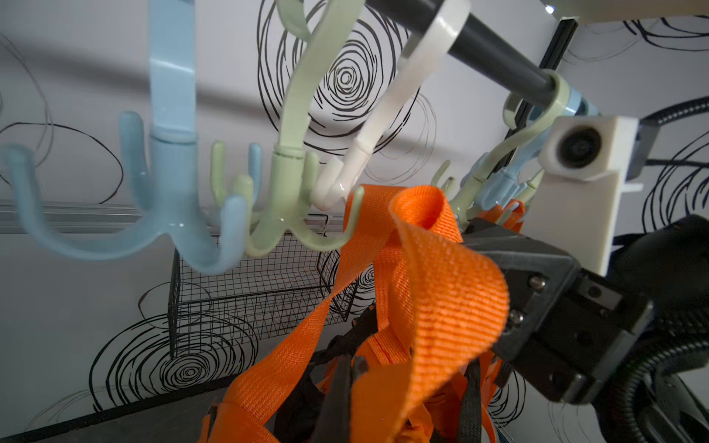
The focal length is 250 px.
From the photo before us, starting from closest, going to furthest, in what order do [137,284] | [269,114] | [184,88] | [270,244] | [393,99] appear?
1. [184,88]
2. [270,244]
3. [393,99]
4. [269,114]
5. [137,284]

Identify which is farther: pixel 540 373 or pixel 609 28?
pixel 609 28

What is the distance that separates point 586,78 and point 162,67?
846mm

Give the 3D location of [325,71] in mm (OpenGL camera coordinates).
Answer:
(-11, 60, -104)

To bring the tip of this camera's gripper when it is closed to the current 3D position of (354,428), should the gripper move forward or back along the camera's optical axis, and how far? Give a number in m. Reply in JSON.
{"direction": "back", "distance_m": 0.034}

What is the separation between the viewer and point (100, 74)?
11.91 inches

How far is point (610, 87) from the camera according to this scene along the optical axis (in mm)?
550

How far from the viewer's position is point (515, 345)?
0.451ft

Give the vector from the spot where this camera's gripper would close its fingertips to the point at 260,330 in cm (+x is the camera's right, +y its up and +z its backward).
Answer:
(-23.5, -20.5, -53.9)

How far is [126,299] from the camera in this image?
1.477ft

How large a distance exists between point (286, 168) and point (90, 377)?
2.206 feet

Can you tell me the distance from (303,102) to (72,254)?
101mm

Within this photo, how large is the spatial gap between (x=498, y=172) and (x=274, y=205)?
0.711ft

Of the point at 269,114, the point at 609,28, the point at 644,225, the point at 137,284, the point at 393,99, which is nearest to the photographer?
the point at 393,99

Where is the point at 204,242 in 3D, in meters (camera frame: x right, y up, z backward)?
(-0.060, -0.007, -0.101)

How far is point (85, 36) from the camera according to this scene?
28.3 centimetres

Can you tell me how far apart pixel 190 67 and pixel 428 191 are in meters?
0.103

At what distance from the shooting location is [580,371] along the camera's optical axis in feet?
0.411

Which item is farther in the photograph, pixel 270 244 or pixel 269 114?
pixel 269 114

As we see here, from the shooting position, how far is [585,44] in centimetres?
58.9

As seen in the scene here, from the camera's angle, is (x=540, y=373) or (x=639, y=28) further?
(x=639, y=28)

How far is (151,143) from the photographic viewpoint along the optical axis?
0.088 meters

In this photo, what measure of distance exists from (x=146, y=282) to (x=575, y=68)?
41.05 inches

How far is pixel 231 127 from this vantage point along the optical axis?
1.289 feet

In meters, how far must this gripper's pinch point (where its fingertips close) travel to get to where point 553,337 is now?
0.120

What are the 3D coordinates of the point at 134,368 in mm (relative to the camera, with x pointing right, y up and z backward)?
(-455, -282, -515)

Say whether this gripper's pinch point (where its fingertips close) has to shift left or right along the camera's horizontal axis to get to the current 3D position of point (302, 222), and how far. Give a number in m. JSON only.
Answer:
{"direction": "left", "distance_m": 0.027}
